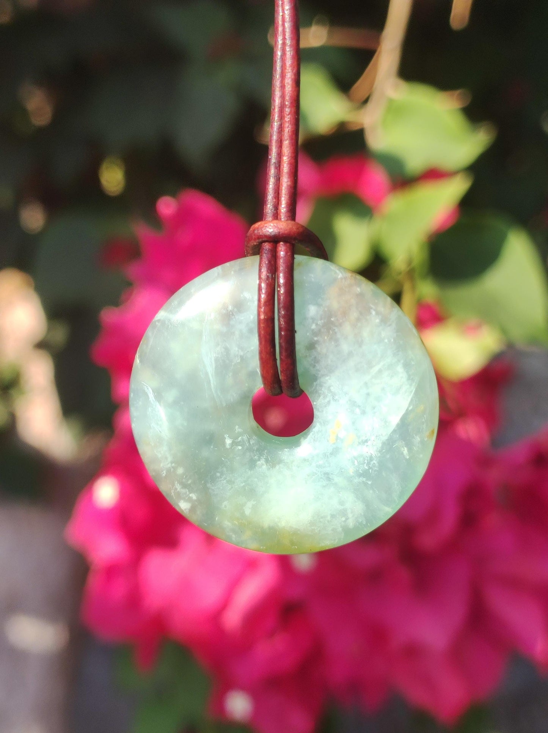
The nearer to the camera, of point (167, 247) and the doubled cord loop near (283, 235), is the doubled cord loop near (283, 235).
Point (478, 500) sits 13.6 centimetres from the camera.
Weighing point (347, 628) against the donut pendant for camera distance, the nearer is the donut pendant.
The z-distance from the camera to point (301, 453) is 9.4 centimetres.
The segment joining the donut pendant near (257, 463) and the doubled cord loop near (283, 235) has a length of 2.2 centimetres.
In the real scene, point (301, 453) and point (347, 628) are separated by 5.4 centimetres, point to point.
